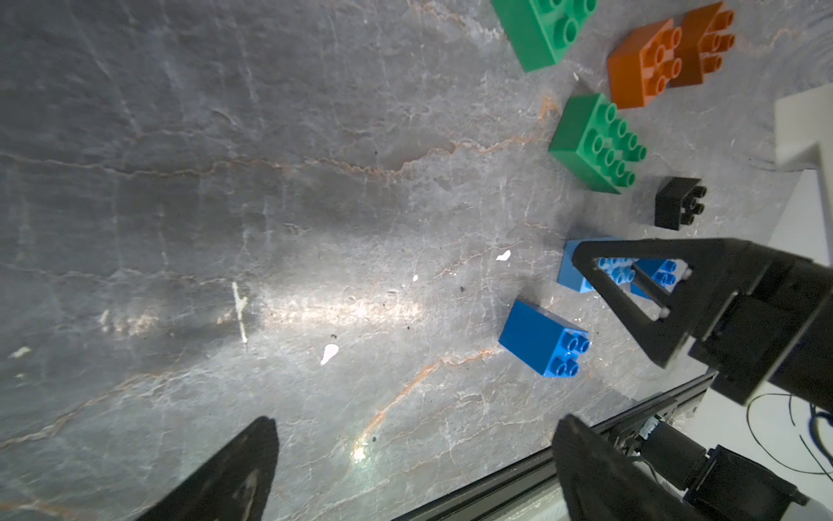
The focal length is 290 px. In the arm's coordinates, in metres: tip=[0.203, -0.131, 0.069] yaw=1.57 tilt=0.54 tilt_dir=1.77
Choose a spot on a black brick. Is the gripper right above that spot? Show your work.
Black brick: pixel (678, 203)
Where the gripper would land: (350, 331)
Offset right in the picture ≈ 0.283 m
Offset up in the picture ≈ 0.035 m
Picture right, in the arm's axes = (cos(yaw), sin(yaw)) = (cos(1.57), sin(1.57)) = (0.001, 1.000)
Picture up, in the arm's axes = (-sin(yaw), cos(yaw)) = (-1.000, 0.001)
Move = offset right × picture right + offset up × picture up = 0.283 × (0.001, 1.000) + 0.035 × (-1.000, 0.001) = (-0.035, 0.283) m
New position = tip + move = (0.203, -0.131) + (-0.035, 0.283) = (0.168, 0.152) m
Distance to move = √((-0.035)² + 0.283²) = 0.285 m
Lined up (within 0.02 m)? 0.285 ≥ 0.02, so no
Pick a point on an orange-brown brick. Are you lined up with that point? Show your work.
Orange-brown brick: pixel (644, 63)
Where the gripper would land: (350, 331)
Offset right in the picture ≈ 0.178 m
Offset up in the picture ≈ 0.120 m
Picture right, in the arm's axes = (cos(yaw), sin(yaw)) = (cos(1.57), sin(1.57)) = (0.001, 1.000)
Picture up, in the arm's axes = (-sin(yaw), cos(yaw)) = (-1.000, 0.001)
Move = offset right × picture right + offset up × picture up = 0.178 × (0.001, 1.000) + 0.120 × (-1.000, 0.001) = (-0.120, 0.178) m
New position = tip + move = (0.203, -0.131) + (-0.120, 0.178) = (0.083, 0.047) m
Distance to move = √((-0.120)² + 0.178²) = 0.215 m
Lined up (within 0.02 m)? 0.215 ≥ 0.02, so no
